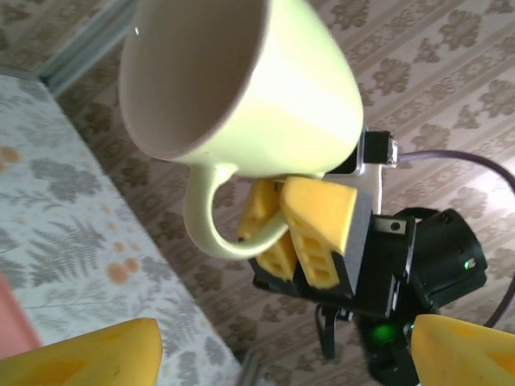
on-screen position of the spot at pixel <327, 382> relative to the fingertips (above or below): Below
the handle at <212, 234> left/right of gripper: Left
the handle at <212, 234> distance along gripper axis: 3.5 centimeters
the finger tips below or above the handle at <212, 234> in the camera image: Below
